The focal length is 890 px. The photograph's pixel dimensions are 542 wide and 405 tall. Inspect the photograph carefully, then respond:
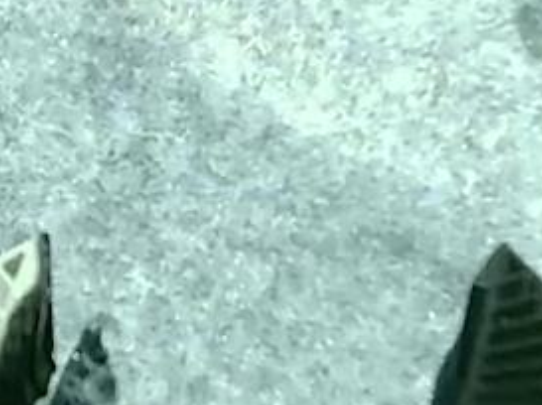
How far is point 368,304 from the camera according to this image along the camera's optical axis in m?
0.146

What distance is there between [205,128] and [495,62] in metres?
0.046

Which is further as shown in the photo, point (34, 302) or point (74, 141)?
point (74, 141)

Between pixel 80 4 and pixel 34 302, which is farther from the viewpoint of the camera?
pixel 80 4

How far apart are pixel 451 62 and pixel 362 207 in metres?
0.027

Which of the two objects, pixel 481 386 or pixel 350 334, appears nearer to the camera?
pixel 481 386

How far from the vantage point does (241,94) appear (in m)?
0.144

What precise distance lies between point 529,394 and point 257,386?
2.23 inches

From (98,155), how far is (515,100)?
0.066m

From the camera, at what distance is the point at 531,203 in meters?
0.145

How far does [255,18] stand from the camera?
0.472 feet

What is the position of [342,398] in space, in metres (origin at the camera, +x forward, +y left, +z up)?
(0.147, -0.011, -0.031)

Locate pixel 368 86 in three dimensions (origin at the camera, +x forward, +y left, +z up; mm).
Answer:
(144, -15, 18)

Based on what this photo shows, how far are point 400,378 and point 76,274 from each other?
2.12 inches

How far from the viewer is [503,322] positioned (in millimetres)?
112

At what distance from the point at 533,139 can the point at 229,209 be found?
48mm

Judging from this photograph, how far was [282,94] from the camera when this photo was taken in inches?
5.68

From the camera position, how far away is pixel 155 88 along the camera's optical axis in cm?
14.4

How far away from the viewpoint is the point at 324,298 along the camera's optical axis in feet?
0.478

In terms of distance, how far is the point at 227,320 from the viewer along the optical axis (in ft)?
0.480

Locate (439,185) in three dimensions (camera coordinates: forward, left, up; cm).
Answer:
(14.5, -2.6, 0.3)
